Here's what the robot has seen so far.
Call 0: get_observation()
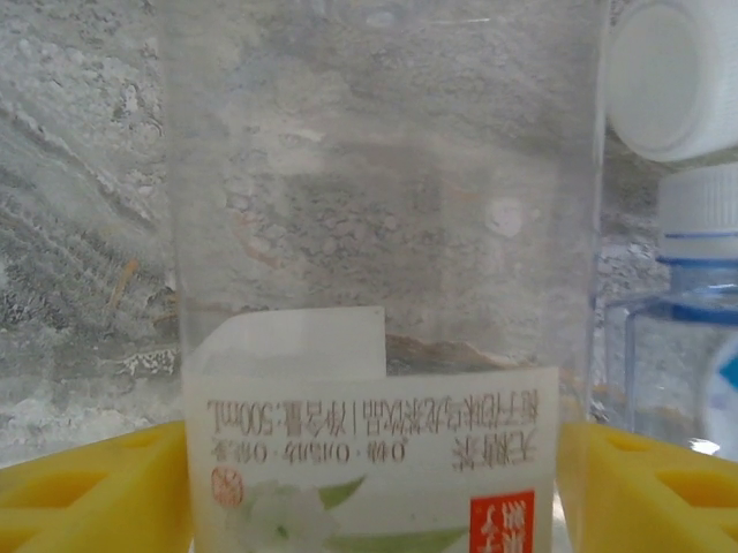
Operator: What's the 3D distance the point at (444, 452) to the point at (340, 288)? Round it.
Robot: My estimate is 5cm.
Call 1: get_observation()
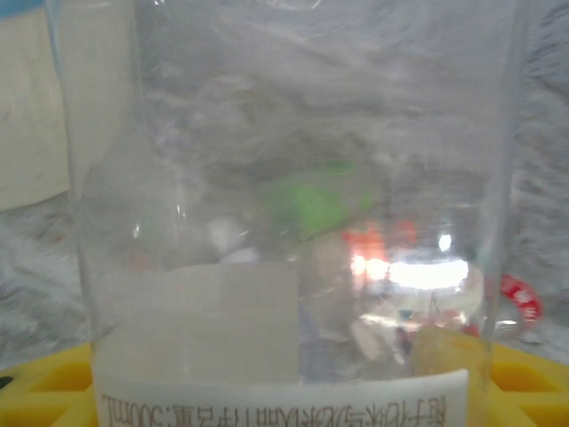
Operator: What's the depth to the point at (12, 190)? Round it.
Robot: Its depth is about 25cm.
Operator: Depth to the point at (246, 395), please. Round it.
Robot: 6cm or so.
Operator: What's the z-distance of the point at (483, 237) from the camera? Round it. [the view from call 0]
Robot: It's roughly 12cm from the lens.
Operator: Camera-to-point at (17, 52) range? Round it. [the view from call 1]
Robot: 16cm or so.
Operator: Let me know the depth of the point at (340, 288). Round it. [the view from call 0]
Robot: 11cm from the camera.
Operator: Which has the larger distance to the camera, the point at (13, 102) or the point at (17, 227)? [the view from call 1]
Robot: That's the point at (17, 227).
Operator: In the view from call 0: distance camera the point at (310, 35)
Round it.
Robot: Close to 11cm.
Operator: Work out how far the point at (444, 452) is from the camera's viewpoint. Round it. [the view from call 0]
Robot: The depth is 7cm.
